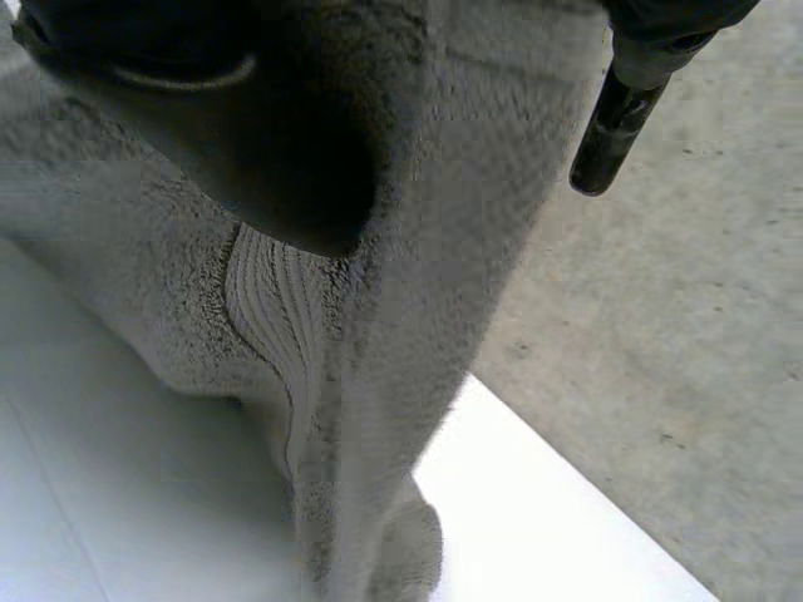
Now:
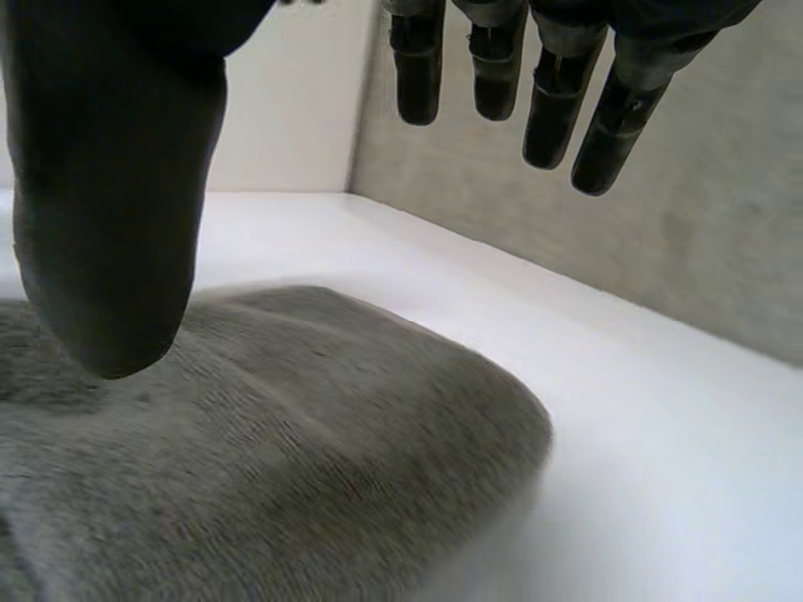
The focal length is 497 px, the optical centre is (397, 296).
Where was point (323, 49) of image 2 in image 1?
out of view
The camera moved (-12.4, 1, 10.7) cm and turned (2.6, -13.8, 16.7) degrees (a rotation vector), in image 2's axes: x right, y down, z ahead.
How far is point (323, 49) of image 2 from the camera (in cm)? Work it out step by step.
In image 1: out of view, so can't triangulate
Depth: about 83.6 cm
